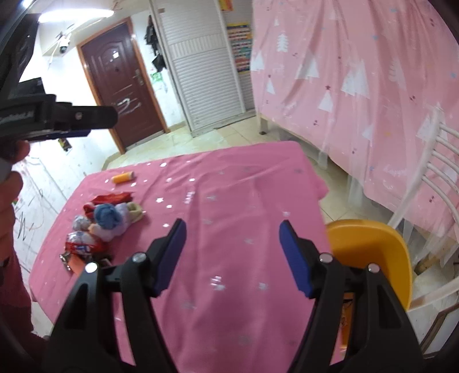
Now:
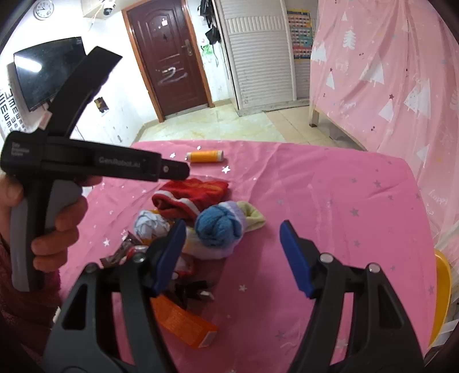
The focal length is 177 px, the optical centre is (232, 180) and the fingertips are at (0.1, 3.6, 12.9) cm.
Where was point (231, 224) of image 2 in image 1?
[110, 212]
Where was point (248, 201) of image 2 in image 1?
[139, 203]
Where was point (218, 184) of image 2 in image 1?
[123, 194]
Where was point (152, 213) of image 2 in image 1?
[81, 215]
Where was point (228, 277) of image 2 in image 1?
[121, 252]
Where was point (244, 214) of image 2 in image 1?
[128, 209]
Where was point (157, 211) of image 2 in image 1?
[85, 214]
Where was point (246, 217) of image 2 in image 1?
[130, 211]
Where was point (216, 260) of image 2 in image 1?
[115, 241]
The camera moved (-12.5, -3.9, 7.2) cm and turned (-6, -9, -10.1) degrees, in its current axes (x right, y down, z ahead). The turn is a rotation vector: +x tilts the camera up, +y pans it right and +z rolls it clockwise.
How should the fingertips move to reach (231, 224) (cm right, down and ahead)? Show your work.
Match in image 1: (110, 212)
Lens distortion: too large to triangulate
Depth by eye ≈ 13.2 cm
Right of the camera = (x - centre x) * depth / focal length = (231 - 232) * 13.2 / 177 = -0.1 cm
Down from the camera = (y - centre y) * depth / focal length = (224 - 180) * 13.2 / 177 = 3.3 cm
From the fingertips = (right, down, depth) - fingertips = (-0.1, 3.3, 13.2) - (0.1, 3.6, 12.9) = (-0.2, -0.3, 0.3) cm
Would the fingertips close on that exact spot? yes
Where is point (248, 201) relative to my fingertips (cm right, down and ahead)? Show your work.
Match in image 1: (139, 203)
Lens distortion: too large to triangulate
Depth by eye ≈ 20.2 cm
Right of the camera = (x - centre x) * depth / focal length = (248 - 232) * 20.2 / 177 = 1.8 cm
Down from the camera = (y - centre y) * depth / focal length = (201 - 180) * 20.2 / 177 = 2.4 cm
From the fingertips = (right, down, depth) - fingertips = (1.8, 2.4, 20.2) - (0.1, 3.6, 12.9) = (1.7, -1.2, 7.3) cm
Would the fingertips close on that exact spot? no
